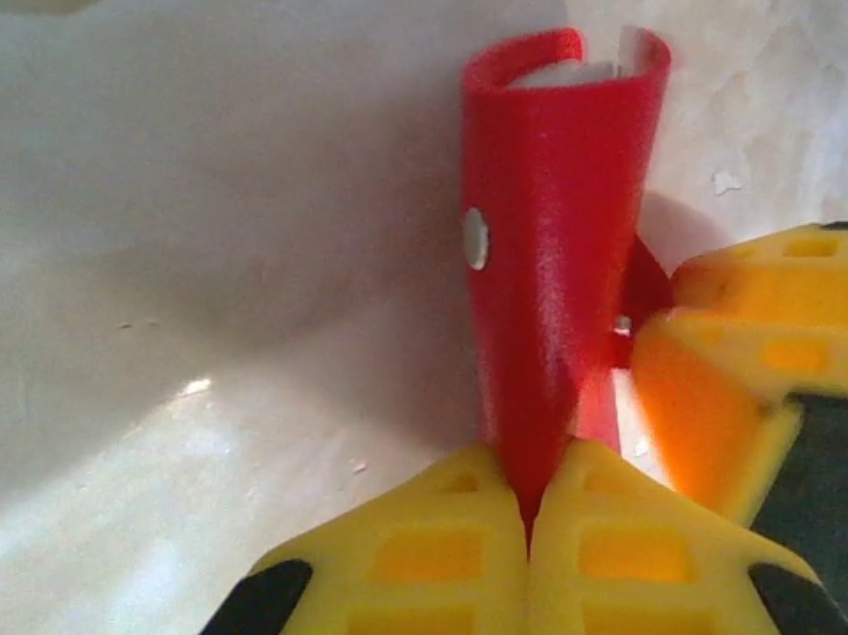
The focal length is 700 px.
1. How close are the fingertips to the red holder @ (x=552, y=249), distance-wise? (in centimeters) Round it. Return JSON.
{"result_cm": 4}
